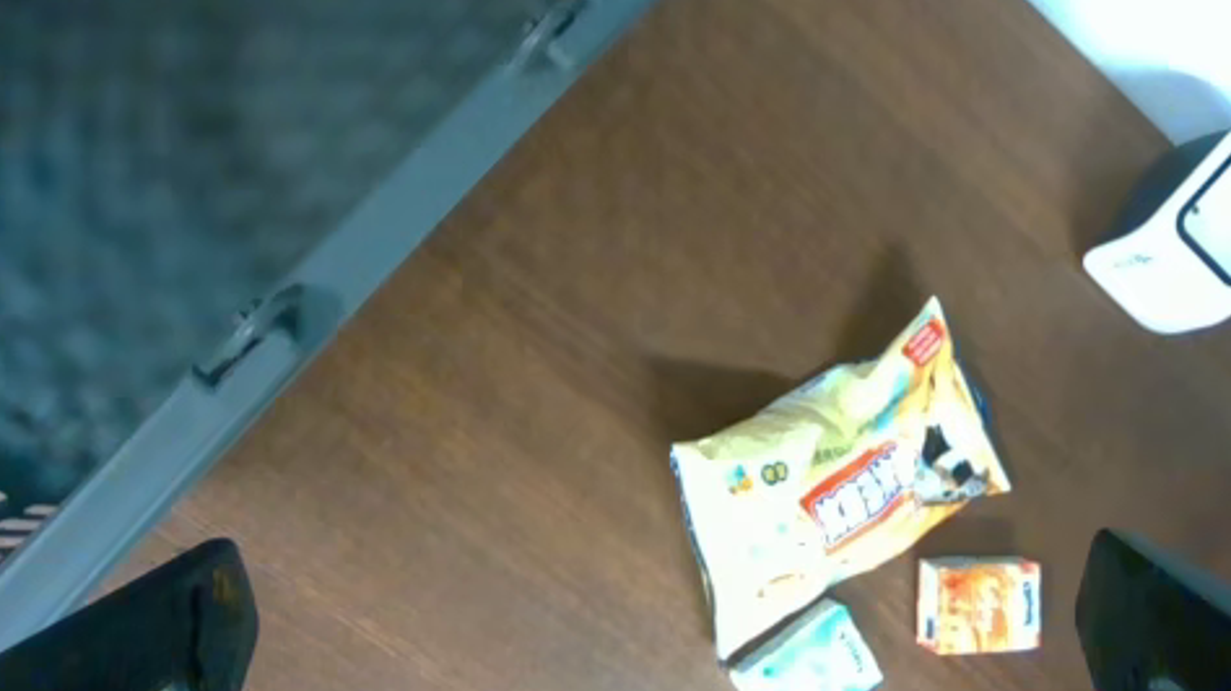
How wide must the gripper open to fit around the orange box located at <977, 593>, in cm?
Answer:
5.7 cm.
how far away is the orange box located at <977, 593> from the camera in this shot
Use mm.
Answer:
524 mm.
